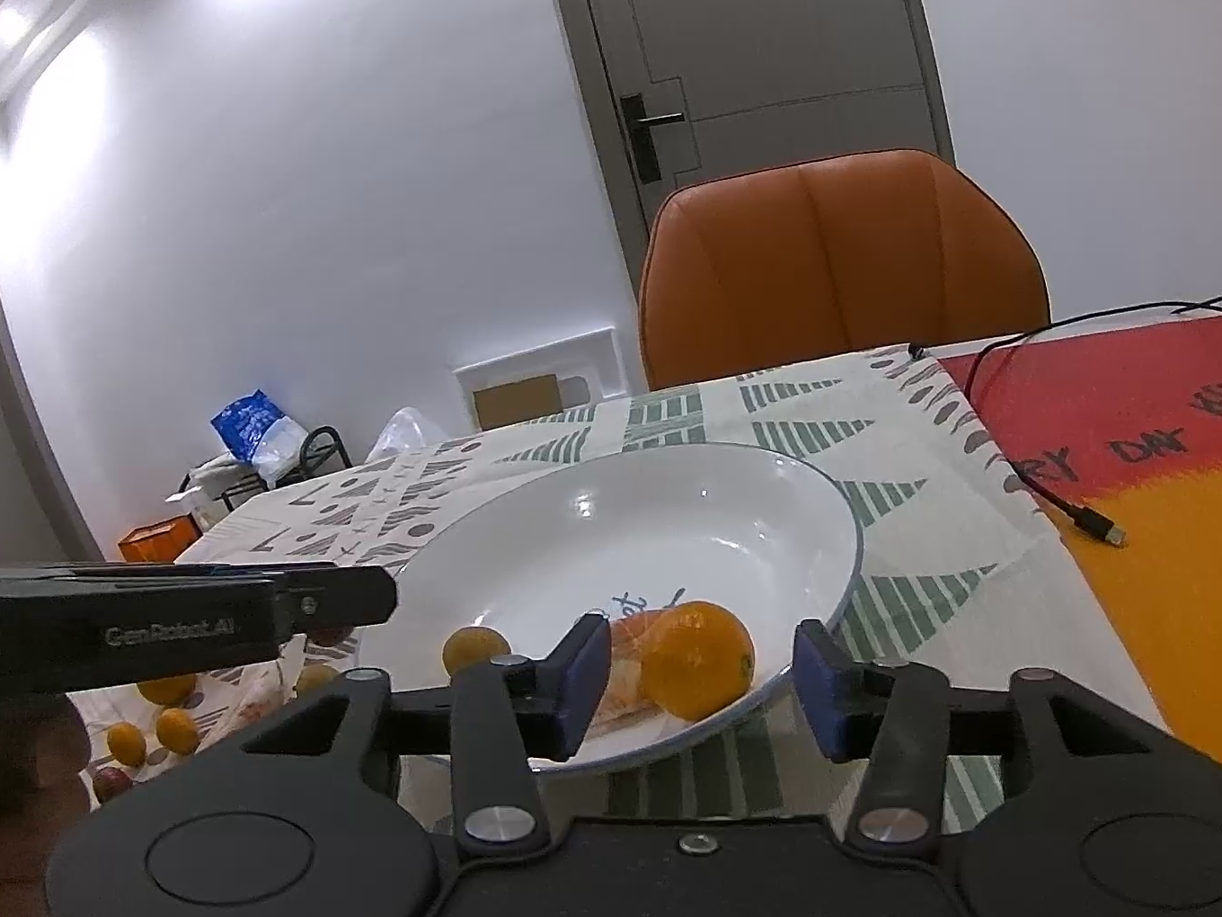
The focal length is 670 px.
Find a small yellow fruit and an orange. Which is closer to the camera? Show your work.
Small yellow fruit: at (177, 731), depth ≈ 24.8 cm
Orange: at (696, 654), depth ≈ 20.5 cm
Depths: 20.5 < 24.8
Answer: orange
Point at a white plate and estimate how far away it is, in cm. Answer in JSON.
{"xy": [741, 528], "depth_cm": 30.7}
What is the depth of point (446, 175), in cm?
158.3
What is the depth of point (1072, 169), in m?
1.008
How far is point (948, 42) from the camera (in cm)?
130.8
